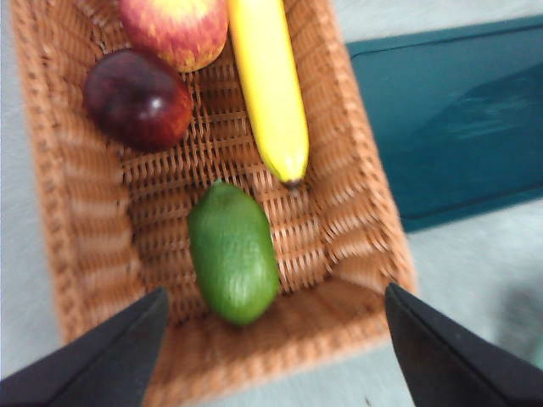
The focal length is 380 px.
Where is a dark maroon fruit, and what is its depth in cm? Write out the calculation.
Pixel: (138, 101)
Edge pixels: (117, 139), (160, 59)
Span in the image = sqrt((160 - 117)^2 + (139 - 59)^2) = 91 px
Real span ≈ 5.4 cm
Depth = focal length * real span / span in the image = 380 * 5.4 / 91 = 22.5 cm
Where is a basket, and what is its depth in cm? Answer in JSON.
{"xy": [115, 203], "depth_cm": 25.3}
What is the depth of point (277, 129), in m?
0.250
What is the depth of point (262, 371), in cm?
20.5
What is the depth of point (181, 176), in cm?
27.4
